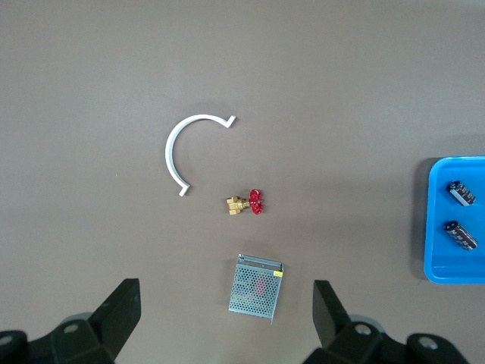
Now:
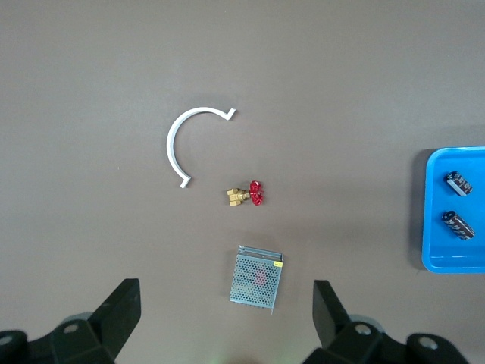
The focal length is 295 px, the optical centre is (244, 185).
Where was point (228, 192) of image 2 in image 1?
[228, 201]
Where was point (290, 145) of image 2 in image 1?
[291, 154]
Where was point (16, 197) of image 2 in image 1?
[11, 204]
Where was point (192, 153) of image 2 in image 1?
[191, 161]
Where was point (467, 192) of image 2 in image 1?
[470, 202]
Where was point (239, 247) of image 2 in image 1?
[239, 256]
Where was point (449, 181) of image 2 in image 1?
[451, 191]
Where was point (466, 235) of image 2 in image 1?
[469, 245]
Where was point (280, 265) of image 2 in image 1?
[280, 274]
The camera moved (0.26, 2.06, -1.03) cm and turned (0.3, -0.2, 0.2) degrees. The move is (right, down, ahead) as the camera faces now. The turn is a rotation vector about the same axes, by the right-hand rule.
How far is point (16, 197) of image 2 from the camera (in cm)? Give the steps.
In image 1: (11, 204)
Lens distortion: small
Corrected for the turn = (11, 204) rotated by (-0.3, 0.2, -0.2) degrees = (13, 206)
Disparity in y = 206 - 197 = 9 px, too small to triangulate
Depth: about 68.1 cm
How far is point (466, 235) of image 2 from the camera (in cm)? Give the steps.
In image 1: (469, 245)
Lens distortion: small
Corrected for the turn = (469, 245) rotated by (-0.3, 0.2, -0.2) degrees = (471, 246)
Disparity in y = 246 - 235 = 11 px
Pixels from centre = 246 - 185 = 61 px
Depth = (focal length * move down - pixels from centre * move ahead) / disparity = (295 * 2.06 - 61 * (-1.03)) / 11 = (607.7 - (-62.83)) / 11 = 670.53 / 11 = 61.0 cm
